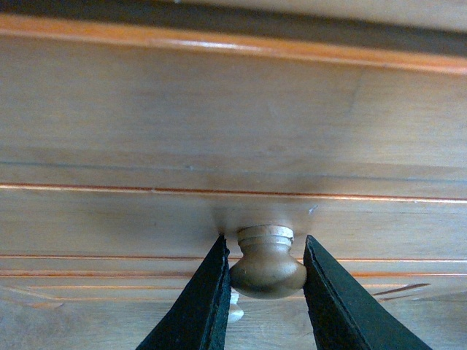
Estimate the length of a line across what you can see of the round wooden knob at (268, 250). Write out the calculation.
Real size ≈ 2.2 cm
Endpoints: (268, 224), (268, 298)
Apparent size = 298 − 224 = 74 px
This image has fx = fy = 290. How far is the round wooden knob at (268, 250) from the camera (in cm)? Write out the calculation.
Distance = focal length × real size / apparent size = 290 × 2.2 / 74 = 8.6 cm
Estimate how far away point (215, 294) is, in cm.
7.0
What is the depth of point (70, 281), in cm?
16.9
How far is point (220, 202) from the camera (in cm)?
7.3
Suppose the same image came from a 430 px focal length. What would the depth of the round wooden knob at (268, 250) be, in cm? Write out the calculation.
Distance = focal length × real size / apparent size = 430 × 2.2 / 74 = 12.8 cm
